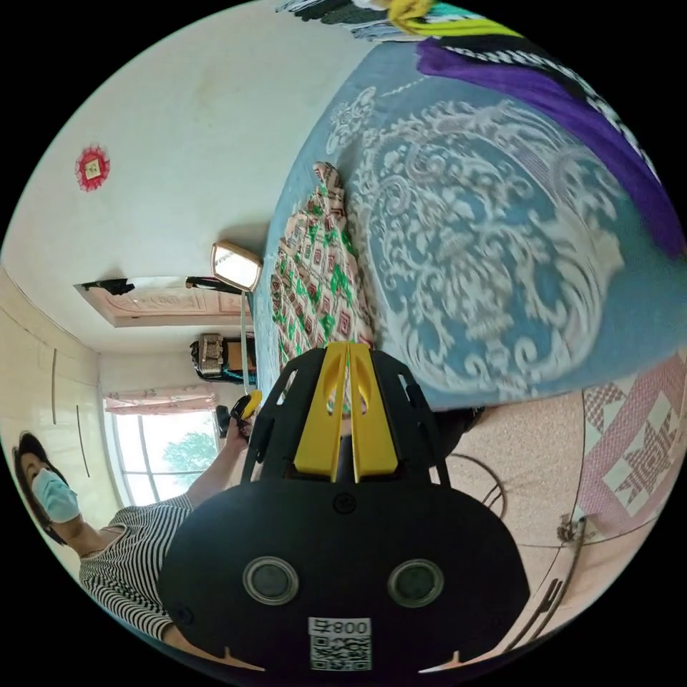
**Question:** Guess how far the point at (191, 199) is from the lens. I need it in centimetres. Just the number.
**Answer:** 66.0

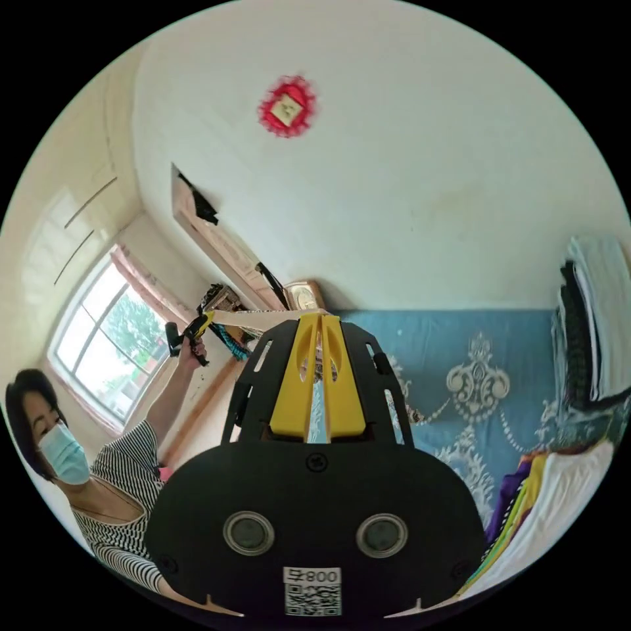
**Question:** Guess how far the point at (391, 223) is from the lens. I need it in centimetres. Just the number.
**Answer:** 61.1

